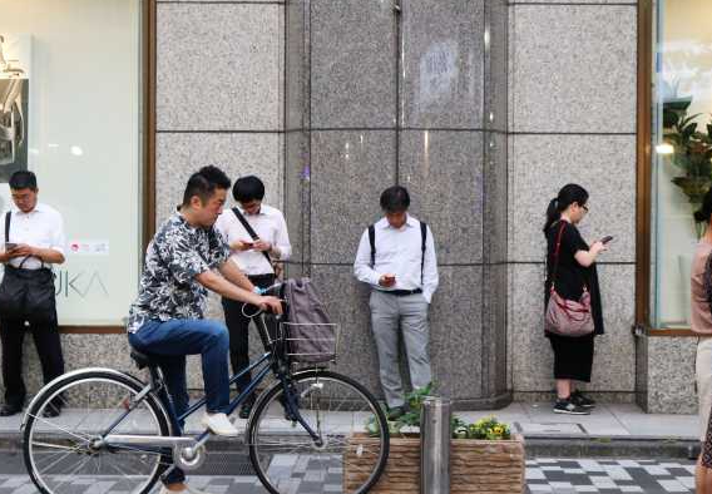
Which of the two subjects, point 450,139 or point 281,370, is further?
point 450,139

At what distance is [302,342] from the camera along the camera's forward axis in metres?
8.27

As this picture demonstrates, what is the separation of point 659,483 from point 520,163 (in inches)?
139

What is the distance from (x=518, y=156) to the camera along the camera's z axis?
479 inches

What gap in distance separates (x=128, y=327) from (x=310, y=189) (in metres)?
3.69

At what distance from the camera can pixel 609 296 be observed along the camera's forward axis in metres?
12.2

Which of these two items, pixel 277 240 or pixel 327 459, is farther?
pixel 277 240

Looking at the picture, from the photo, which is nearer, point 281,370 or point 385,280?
point 281,370

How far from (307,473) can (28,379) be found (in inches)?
155

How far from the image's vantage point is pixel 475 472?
8.51m

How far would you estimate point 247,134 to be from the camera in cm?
1212

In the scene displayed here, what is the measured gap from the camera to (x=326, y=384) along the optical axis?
8.28 metres

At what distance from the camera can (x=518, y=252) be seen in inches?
480

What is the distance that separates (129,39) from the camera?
12515 mm

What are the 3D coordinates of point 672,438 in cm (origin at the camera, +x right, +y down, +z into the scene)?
(225, 136, 1058)

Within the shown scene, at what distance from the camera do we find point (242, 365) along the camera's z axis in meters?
11.4

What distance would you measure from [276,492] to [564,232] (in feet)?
13.4

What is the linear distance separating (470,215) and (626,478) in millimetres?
2842

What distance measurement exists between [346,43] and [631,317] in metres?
3.20

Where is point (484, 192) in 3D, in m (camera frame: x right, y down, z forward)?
(1.01, -0.43, 11.72)

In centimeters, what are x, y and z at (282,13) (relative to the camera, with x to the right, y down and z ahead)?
(-60, -190, 1217)
